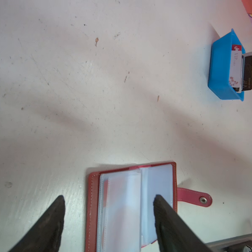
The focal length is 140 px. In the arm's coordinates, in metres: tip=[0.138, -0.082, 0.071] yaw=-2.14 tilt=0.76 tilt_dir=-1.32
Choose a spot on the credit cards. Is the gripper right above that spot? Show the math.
Credit cards: pixel (236, 67)
Spot straight below the gripper: (74, 179)
Offset right in the image ≈ 0.340 m
Offset up in the image ≈ 0.176 m
Image right, in the arm's axes = (cos(yaw), sin(yaw)) = (cos(-2.14), sin(-2.14)) = (-0.539, -0.842)
Image up, in the arm's axes = (-sin(yaw), cos(yaw)) = (0.842, -0.539)
Move = offset right × image right + offset up × image up = 0.340 × (-0.539, -0.842) + 0.176 × (0.842, -0.539) = (-0.035, -0.381) m
New position = tip + move = (0.138, -0.082) + (-0.035, -0.381) = (0.103, -0.463) m
Distance to move = √((-0.035)² + (-0.381)²) = 0.383 m
Lined up (within 0.02 m)? 0.383 ≥ 0.02, so no
